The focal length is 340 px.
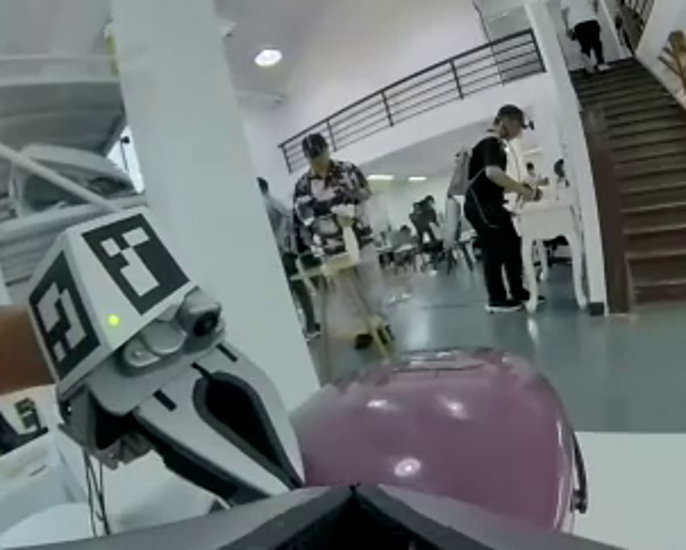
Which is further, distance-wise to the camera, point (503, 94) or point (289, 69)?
point (289, 69)

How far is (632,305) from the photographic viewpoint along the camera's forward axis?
1.802m

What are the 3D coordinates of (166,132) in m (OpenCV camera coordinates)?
(-0.460, -0.381, 0.835)

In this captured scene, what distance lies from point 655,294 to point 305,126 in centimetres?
721.3

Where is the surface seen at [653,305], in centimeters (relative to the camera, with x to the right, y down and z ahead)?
(205.0, 14.4, 178.8)

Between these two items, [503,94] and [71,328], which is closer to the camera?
[71,328]

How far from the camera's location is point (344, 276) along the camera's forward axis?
226.6 cm

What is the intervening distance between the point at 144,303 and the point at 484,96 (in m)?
6.509

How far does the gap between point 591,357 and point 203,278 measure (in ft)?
6.079

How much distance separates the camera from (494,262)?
2.550 metres

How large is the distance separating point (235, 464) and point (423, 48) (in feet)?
24.031

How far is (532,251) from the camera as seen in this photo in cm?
229.7

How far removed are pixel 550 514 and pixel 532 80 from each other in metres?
6.450

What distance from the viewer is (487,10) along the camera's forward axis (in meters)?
5.403

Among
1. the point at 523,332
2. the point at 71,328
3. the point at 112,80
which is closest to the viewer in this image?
the point at 71,328

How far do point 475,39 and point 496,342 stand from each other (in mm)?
5866

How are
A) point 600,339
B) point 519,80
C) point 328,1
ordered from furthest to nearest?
point 328,1 → point 519,80 → point 600,339

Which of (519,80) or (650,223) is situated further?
(519,80)

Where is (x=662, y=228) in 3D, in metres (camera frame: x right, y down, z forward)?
(2.384, -0.426, 2.016)

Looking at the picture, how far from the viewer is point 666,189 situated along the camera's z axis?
2.209m

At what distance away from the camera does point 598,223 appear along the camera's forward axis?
71.94 inches

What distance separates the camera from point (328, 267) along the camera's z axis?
2096 mm

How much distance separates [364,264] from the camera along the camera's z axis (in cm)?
228.6
